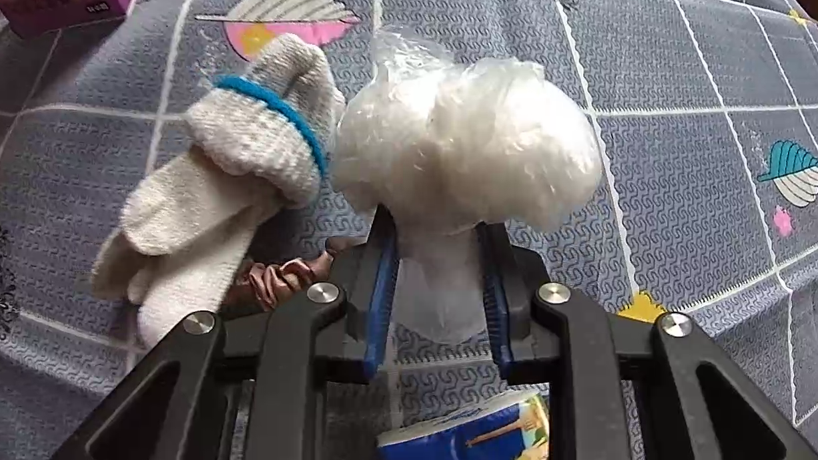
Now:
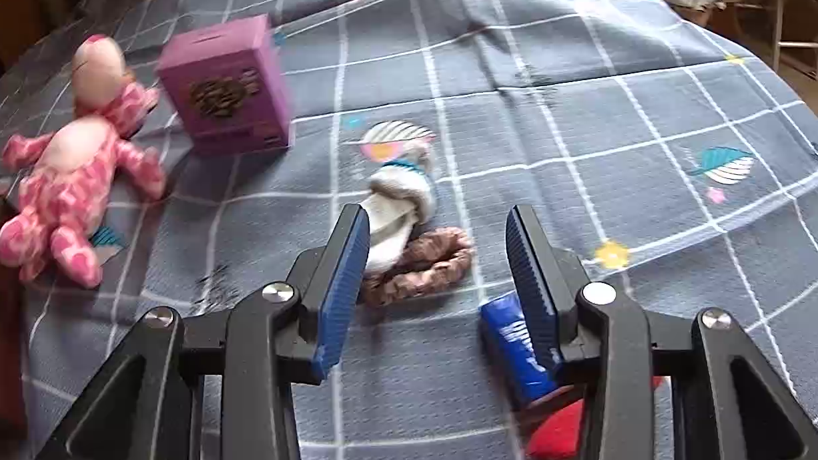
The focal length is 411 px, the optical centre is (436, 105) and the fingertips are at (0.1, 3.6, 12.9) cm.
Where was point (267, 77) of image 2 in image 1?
out of view
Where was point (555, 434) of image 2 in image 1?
out of view
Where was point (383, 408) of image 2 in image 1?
out of view
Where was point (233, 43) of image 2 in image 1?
out of view
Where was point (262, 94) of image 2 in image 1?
out of view
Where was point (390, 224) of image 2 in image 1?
[208, 232]
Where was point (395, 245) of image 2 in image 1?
[213, 279]
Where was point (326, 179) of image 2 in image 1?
[155, 84]
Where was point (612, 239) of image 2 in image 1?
[646, 288]
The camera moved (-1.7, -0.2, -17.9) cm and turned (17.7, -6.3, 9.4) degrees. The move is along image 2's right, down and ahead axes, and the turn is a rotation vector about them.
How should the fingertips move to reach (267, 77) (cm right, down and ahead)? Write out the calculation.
Same point in image 1: out of view, so can't triangulate
Depth ≈ 32.8 cm
Right of the camera ≈ -14.4 cm
Down from the camera ≈ -2.4 cm
Offset = (right, down, depth) - fingertips = (-14.4, -2.4, 32.8) - (0.1, 3.6, 12.9) = (-14.5, -6.0, 19.9) cm
Between the fingers? no
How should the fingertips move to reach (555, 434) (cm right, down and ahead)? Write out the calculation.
Same point in image 1: out of view, so can't triangulate
Depth ≈ 15.4 cm
Right of the camera ≈ 6.1 cm
Down from the camera ≈ 17.0 cm
Offset = (right, down, depth) - fingertips = (6.1, 17.0, 15.4) - (0.1, 3.6, 12.9) = (6.0, 13.4, 2.5) cm
Between the fingers? no
